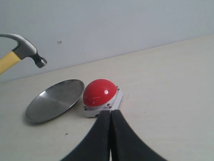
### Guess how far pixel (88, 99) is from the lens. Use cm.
43.4 cm

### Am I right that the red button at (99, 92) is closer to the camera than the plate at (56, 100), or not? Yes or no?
yes

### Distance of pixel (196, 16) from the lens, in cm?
57.4 cm

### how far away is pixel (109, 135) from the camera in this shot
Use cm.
9.7 cm

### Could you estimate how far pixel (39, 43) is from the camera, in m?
0.780 m

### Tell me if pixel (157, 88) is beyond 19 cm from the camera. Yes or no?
yes

